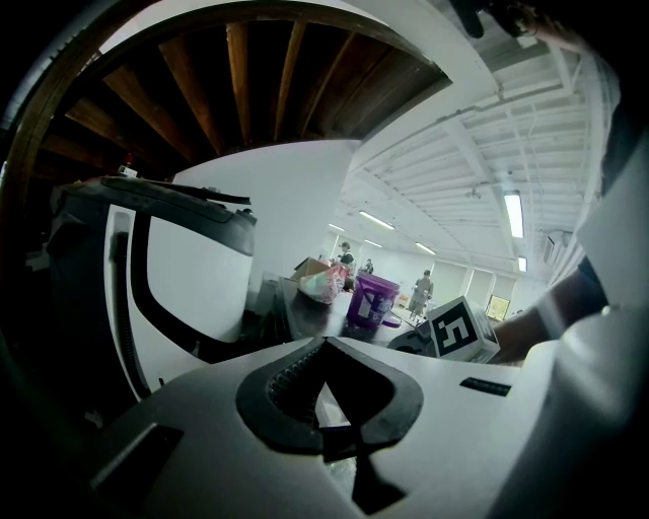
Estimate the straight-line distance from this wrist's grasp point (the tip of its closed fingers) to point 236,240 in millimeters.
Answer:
358

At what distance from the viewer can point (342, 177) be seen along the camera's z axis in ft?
5.662

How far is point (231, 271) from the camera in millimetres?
369

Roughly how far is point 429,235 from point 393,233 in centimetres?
109.6

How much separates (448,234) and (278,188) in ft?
13.734

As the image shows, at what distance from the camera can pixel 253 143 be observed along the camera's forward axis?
1234mm

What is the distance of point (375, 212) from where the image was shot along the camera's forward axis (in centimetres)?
401.1

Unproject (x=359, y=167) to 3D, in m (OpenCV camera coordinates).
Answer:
(0.546, -1.388, 2.060)

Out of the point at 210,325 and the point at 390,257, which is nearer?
the point at 210,325

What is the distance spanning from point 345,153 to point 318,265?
4.701 feet

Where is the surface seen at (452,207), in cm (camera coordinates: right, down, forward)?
(243.1, -100.0, 229.2)

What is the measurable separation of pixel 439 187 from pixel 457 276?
13.315 feet

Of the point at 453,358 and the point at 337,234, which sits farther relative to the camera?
the point at 337,234

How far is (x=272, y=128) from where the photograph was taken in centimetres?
108.0

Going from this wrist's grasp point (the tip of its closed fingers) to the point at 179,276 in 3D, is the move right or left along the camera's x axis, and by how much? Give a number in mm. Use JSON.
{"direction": "left", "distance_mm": 329}

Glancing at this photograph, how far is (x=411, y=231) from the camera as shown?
4278 millimetres

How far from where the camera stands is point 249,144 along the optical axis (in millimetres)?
1225

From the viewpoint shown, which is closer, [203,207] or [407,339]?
[407,339]

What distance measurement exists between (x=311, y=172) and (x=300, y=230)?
662 millimetres

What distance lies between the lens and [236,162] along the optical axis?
125.9cm

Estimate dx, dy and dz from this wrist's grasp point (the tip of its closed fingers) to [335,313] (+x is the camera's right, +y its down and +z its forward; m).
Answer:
(0.035, 0.135, 0.415)

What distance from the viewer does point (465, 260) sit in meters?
4.061

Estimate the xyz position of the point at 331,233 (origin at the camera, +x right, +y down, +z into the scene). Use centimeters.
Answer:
(26.1, -85.9, 484.2)

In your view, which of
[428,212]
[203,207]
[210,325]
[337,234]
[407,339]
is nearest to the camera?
[407,339]

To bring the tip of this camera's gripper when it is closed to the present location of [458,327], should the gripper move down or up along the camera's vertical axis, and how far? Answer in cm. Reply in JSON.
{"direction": "down", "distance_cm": 2.5}

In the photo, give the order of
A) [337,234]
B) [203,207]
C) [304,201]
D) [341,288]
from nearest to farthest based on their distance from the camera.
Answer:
[203,207] < [341,288] < [304,201] < [337,234]

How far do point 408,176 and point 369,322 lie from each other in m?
2.580
